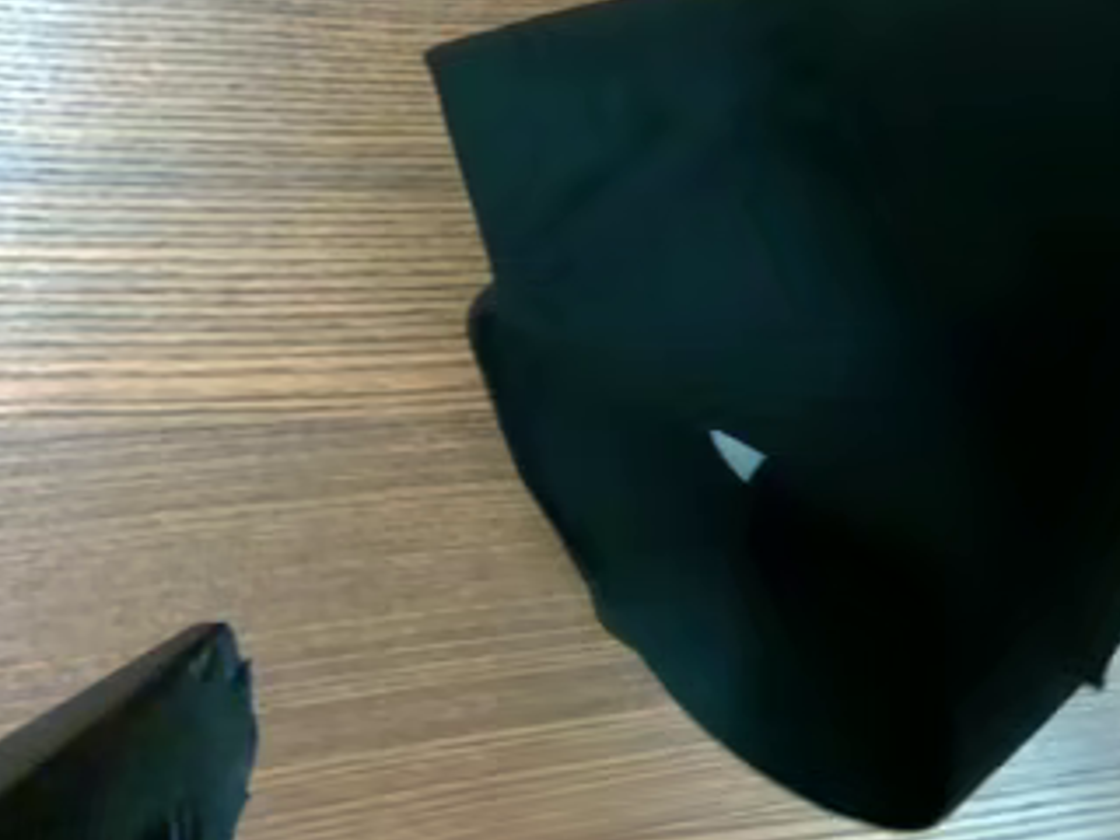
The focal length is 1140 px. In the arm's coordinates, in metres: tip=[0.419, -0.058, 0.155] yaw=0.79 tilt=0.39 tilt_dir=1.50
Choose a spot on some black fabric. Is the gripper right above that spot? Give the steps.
Black fabric: pixel (810, 124)
Where the gripper would land: (497, 279)
Error right in the picture: about 0.067 m
Error up in the picture: about 0.035 m
Picture right, in the arm's axes = (cos(yaw), sin(yaw)) = (cos(0.79), sin(0.79)) = (0.704, 0.710)
Picture up, in the arm's axes = (-sin(yaw), cos(yaw)) = (-0.710, 0.704)
Move = error right * picture right + error up * picture up = 0.067 * (0.704, 0.710) + 0.035 * (-0.710, 0.704) = (0.022, 0.072) m
Goal = tip + move = (0.419, -0.058) + (0.022, 0.072) = (0.441, 0.014) m
Length of the move = sqrt(0.022^2 + 0.072^2) = 0.075 m
Lined up (within 0.02 m)? 0.075 >= 0.02, so no
